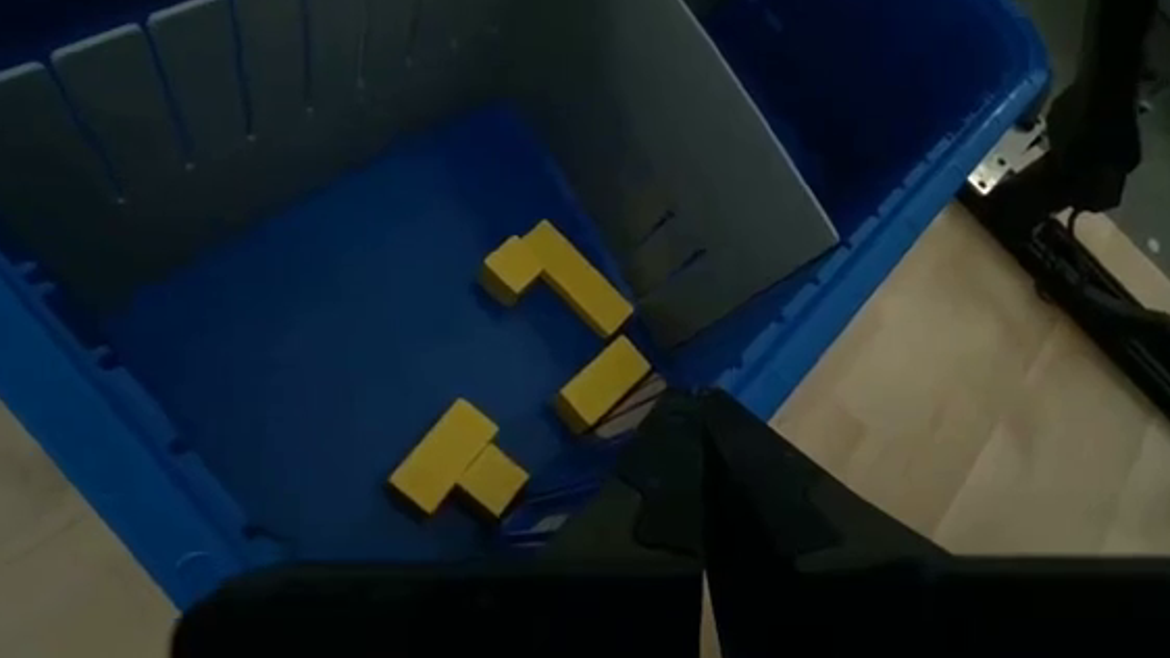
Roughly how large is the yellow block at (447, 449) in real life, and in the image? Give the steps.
True span ~ 5.9 cm
Endpoints: (408, 498), (479, 411)
Span in pixels = sqrt((479 - 408)**2 + (498 - 411)**2) = 112 px
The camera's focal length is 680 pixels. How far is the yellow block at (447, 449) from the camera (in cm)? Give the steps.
Depth = focal length * true span / span in pixels = 680 * 5.9 / 112 = 35.8 cm
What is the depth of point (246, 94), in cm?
29.6
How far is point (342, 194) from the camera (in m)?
0.42
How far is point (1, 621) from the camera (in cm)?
29.6
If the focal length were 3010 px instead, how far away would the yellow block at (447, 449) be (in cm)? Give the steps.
Depth = focal length * true span / span in pixels = 3010 * 5.9 / 112 = 158.6 cm
